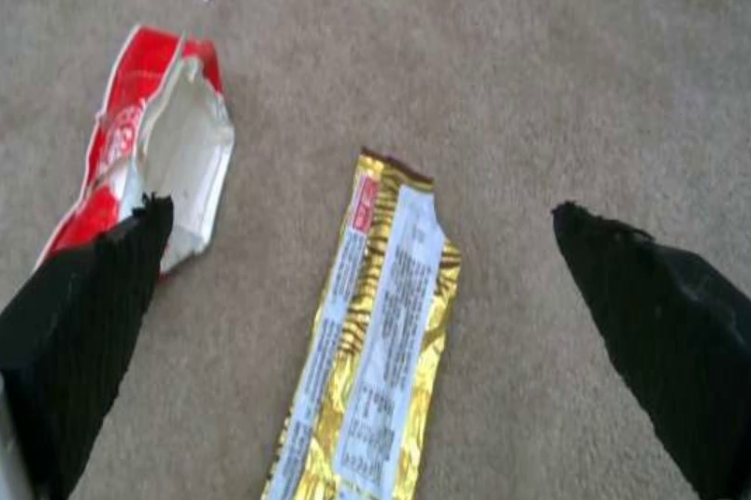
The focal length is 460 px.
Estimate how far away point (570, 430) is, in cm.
24.5
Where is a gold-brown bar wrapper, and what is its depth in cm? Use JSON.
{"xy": [319, 486], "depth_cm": 22.5}
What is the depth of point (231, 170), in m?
0.31
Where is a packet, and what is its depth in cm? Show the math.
Location: (350, 442)
Opposite edges: (313, 327), (438, 363)
Size in pixels = √((438 − 313)² + (363 − 327)²) = 130 px
Actual size ≈ 7.1 cm
Depth = focal length × actual size / size in pixels = 460 × 7.1 / 130 = 25.1 cm
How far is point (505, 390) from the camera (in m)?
0.25
